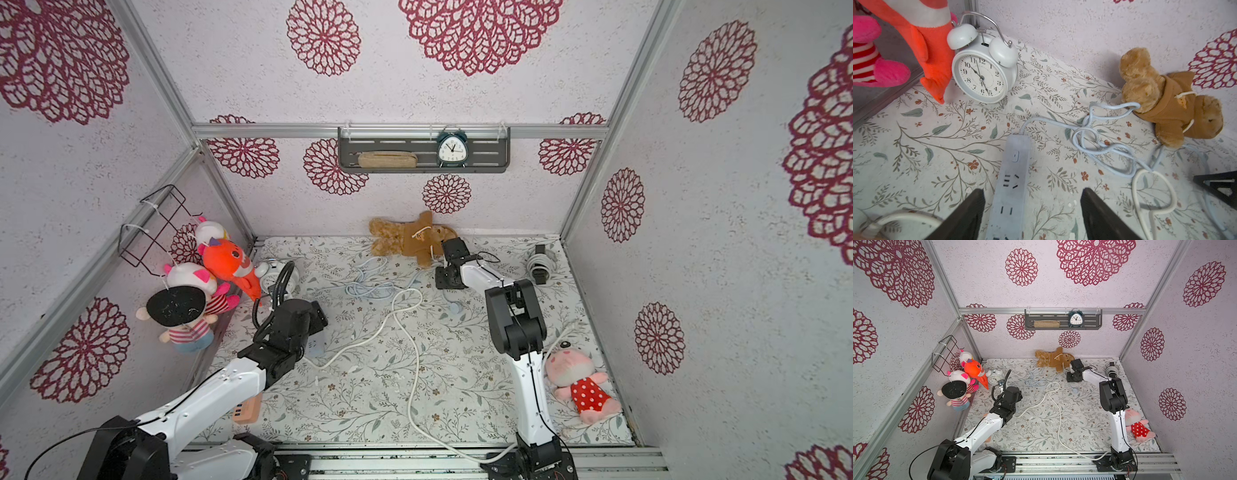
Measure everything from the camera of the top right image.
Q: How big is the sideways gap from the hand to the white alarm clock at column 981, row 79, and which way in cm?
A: 9.8 cm left
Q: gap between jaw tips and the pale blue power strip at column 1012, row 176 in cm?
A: approximately 12.6 cm
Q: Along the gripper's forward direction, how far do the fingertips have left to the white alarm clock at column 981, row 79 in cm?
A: approximately 18.6 cm
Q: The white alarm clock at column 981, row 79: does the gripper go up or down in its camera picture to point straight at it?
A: up
